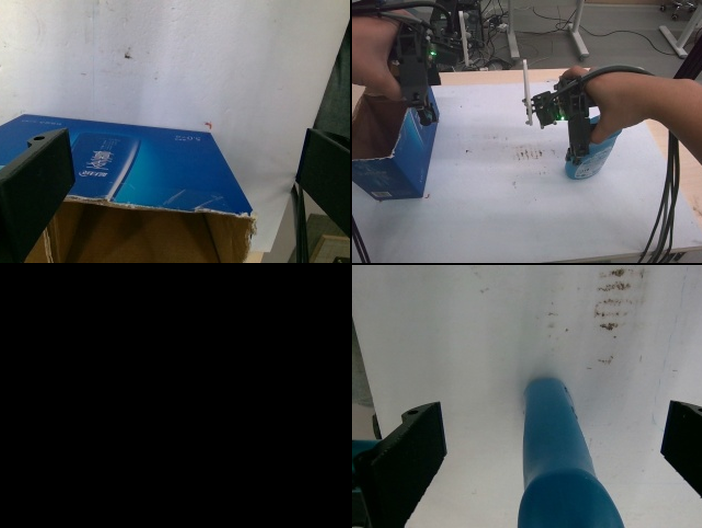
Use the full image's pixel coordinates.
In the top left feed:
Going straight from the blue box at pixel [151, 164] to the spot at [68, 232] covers eleven centimetres.
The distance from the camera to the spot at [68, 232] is twenty-two centimetres.
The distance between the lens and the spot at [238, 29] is twenty-eight centimetres.
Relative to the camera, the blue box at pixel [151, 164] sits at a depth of twenty-two centimetres.
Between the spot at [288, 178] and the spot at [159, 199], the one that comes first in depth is the spot at [159, 199].
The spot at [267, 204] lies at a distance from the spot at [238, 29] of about twenty-six centimetres.
